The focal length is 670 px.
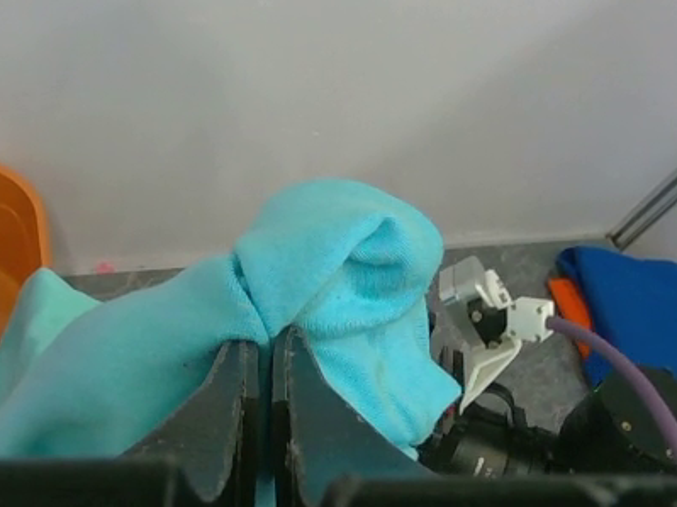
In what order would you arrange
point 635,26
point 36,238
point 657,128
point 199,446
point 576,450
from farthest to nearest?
point 657,128
point 635,26
point 36,238
point 576,450
point 199,446

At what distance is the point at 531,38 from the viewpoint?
658 millimetres

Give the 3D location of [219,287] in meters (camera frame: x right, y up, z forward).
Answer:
(-0.026, -0.007, 0.141)

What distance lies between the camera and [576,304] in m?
0.914

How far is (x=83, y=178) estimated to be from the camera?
0.618 m

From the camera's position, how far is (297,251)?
0.470 ft

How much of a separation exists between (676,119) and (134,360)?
87.8 centimetres

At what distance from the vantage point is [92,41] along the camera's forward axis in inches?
19.65

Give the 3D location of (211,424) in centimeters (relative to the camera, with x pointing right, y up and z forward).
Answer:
(-1.7, -2.3, 8.6)

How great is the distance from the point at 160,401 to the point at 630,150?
874 millimetres

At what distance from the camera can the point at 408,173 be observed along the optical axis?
2.554ft

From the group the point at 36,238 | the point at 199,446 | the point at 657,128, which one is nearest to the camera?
the point at 199,446

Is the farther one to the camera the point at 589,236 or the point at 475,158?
the point at 589,236

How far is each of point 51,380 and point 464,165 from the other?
0.701 meters

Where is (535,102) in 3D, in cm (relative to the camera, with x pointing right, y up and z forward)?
(21.2, 16.4, 74.4)

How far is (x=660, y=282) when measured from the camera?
0.951 meters

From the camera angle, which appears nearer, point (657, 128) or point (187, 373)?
point (187, 373)

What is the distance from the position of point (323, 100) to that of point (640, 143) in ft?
1.542

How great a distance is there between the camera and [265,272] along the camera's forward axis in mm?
142

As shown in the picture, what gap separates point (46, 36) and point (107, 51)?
48 millimetres

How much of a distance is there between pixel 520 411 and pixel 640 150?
0.621 metres

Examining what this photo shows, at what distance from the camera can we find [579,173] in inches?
35.52

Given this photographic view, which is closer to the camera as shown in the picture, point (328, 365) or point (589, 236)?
point (328, 365)
